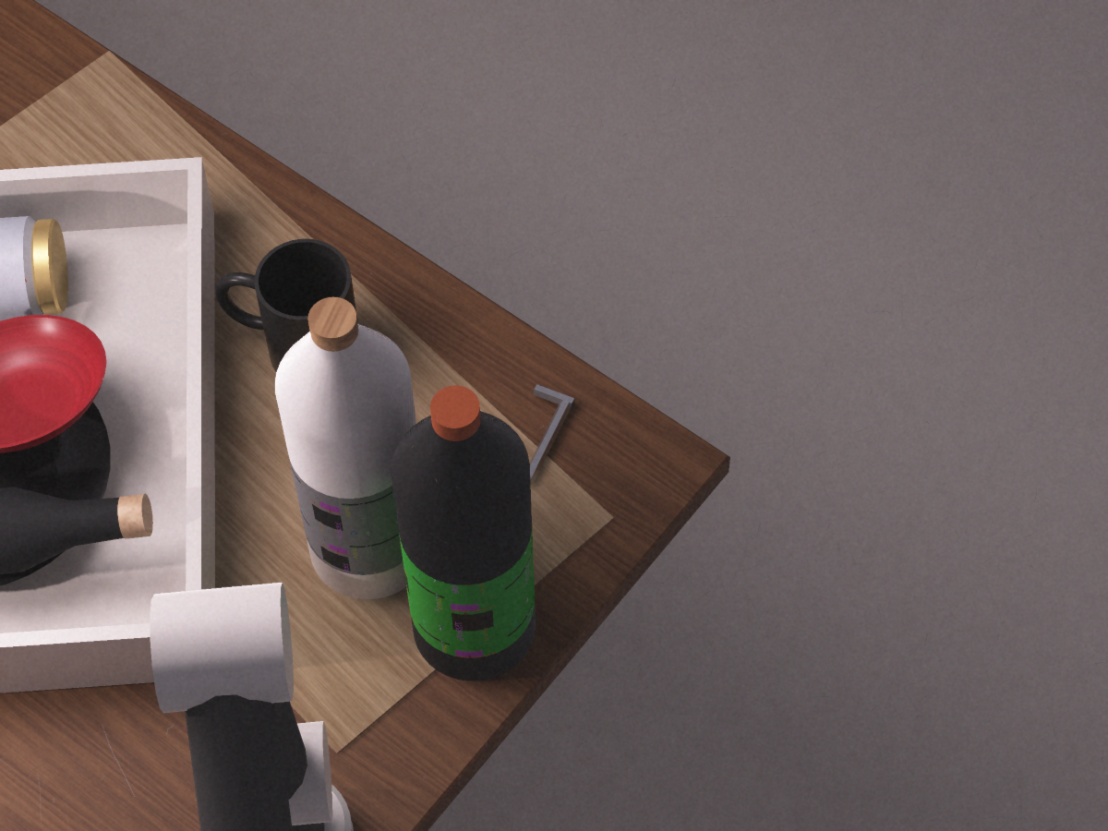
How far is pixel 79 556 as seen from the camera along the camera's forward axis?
176.1cm

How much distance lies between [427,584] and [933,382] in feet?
4.39

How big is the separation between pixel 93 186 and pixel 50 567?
302 mm

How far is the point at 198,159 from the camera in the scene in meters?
1.85

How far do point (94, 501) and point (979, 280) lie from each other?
147.3 centimetres

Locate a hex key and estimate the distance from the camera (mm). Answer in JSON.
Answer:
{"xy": [552, 427], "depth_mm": 1805}

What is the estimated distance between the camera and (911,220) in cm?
292.9

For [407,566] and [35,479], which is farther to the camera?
[35,479]

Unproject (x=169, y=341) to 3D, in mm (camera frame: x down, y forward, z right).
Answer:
(-57, 1852, -294)

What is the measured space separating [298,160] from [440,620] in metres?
1.44

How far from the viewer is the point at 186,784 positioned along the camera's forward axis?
5.504 ft

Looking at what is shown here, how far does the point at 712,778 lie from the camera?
257.4 cm

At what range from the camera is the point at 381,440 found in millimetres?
1559

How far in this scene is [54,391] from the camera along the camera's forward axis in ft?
5.80

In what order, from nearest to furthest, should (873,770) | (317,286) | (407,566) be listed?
(407,566)
(317,286)
(873,770)

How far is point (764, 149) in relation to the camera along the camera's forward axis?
2984 mm

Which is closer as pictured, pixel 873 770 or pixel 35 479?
pixel 35 479

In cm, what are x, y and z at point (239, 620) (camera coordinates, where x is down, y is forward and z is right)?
(10.8, 127.9, -16.6)
